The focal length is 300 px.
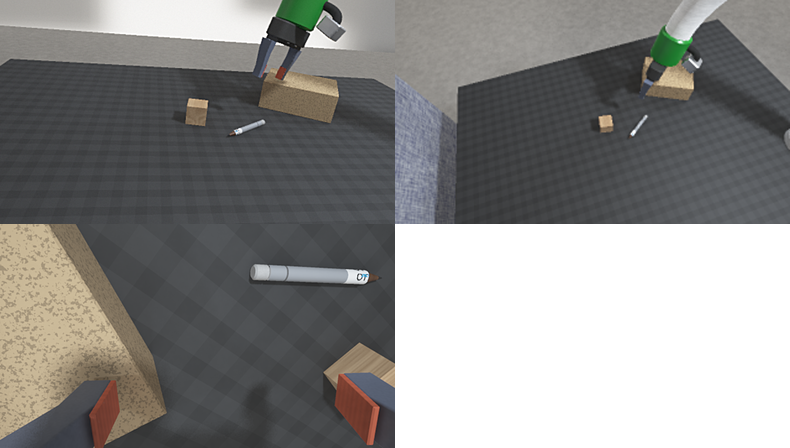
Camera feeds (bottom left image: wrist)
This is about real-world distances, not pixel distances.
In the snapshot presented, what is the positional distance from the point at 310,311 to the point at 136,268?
111mm

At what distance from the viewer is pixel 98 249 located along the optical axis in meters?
0.14

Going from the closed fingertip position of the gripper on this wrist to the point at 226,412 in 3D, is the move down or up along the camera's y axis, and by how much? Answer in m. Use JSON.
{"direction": "down", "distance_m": 0.032}

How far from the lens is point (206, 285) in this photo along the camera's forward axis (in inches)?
6.38

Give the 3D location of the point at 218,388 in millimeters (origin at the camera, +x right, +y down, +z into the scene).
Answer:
(14, 35, 194)

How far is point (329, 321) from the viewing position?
0.19 m

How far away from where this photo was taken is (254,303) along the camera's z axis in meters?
0.17

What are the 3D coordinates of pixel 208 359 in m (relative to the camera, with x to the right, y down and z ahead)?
(0.007, 0.014, 0.182)

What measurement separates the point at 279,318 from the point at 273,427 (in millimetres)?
88

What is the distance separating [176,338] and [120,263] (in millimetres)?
52

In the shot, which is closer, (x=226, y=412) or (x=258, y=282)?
(x=258, y=282)

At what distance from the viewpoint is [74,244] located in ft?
0.35

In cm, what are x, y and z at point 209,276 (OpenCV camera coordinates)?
(0.6, -3.2, 16.0)

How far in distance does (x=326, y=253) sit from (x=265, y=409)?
11.1 cm

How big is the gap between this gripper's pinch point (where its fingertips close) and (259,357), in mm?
90

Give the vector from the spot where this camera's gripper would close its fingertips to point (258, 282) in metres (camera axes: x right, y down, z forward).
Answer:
(0.024, -0.051, 0.062)

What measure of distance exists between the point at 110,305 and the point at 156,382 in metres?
0.04

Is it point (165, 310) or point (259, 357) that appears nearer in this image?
point (165, 310)

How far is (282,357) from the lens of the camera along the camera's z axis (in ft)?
0.65

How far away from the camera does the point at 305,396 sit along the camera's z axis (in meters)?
0.22

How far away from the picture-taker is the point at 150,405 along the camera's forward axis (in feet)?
0.40

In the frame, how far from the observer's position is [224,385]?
0.19 meters

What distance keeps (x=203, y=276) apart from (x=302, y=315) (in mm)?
71

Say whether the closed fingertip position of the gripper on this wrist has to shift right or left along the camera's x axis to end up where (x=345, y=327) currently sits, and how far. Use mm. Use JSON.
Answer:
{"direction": "right", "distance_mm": 89}

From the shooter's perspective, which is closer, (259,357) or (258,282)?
(258,282)
